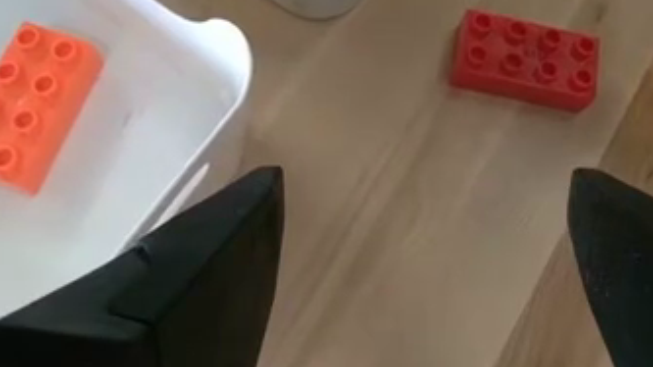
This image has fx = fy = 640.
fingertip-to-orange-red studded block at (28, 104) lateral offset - left: 14.9 cm
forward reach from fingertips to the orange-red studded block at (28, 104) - 13.4 cm
